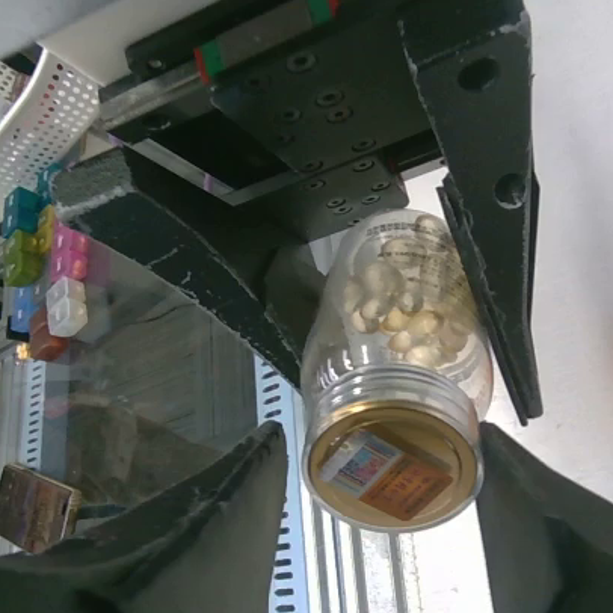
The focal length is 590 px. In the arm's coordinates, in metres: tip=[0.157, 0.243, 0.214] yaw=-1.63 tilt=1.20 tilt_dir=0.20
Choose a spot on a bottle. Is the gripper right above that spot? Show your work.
Bottle: pixel (399, 378)
Where the gripper would land: (380, 433)
Error right in the image ≈ 0.017 m
Error up in the image ≈ 0.009 m
Image right, in the arm's axes = (cos(yaw), sin(yaw)) = (cos(-1.63), sin(-1.63)) = (-0.059, -0.998)
Image up, in the arm's axes = (-sin(yaw), cos(yaw)) = (0.998, -0.059)
Move = error right * image right + error up * image up = 0.017 * (-0.059, -0.998) + 0.009 * (0.998, -0.059) = (0.008, -0.017) m
New position = tip + move = (0.157, 0.243) + (0.008, -0.017) = (0.165, 0.226) m
Length of the move = sqrt(0.008^2 + (-0.017)^2) = 0.019 m
Lined up (within 0.02 m)? 0.019 < 0.02, so yes
